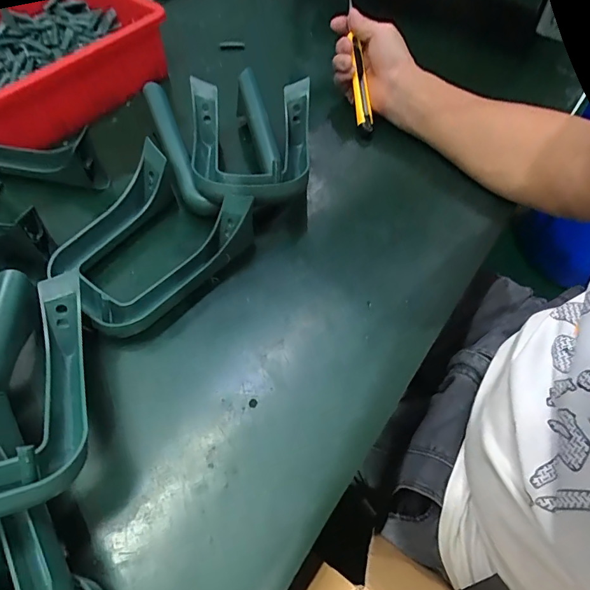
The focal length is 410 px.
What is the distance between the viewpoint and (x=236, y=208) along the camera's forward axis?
368 mm

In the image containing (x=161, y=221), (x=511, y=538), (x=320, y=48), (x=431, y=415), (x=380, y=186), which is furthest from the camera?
(x=320, y=48)

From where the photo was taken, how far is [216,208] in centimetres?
39.2

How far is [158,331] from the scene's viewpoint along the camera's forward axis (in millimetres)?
353

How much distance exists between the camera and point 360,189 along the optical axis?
1.550 ft

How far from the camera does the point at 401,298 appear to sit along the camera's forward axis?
0.379 metres

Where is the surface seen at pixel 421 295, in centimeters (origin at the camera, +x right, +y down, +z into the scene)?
(11.8, 0.1, 38.2)

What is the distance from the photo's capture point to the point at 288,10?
2.751ft

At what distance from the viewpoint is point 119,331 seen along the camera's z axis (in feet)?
1.083

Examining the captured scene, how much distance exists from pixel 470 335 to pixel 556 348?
133mm

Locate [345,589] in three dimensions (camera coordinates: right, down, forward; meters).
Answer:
(0.033, 0.193, 0.255)

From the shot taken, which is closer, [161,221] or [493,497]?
[493,497]

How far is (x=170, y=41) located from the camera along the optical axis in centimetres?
58.2

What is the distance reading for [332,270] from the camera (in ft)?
1.343

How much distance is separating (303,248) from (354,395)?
6.48 inches

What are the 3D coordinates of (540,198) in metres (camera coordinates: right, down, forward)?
(0.243, -0.094, 0.414)

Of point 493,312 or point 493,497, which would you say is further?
point 493,312

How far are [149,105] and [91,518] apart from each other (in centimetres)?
43.0

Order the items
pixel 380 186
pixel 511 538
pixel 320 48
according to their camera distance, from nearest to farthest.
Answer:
1. pixel 511 538
2. pixel 380 186
3. pixel 320 48

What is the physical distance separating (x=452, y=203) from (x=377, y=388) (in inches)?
9.43

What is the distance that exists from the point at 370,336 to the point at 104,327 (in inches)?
8.60

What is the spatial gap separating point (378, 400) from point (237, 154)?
1.312 ft
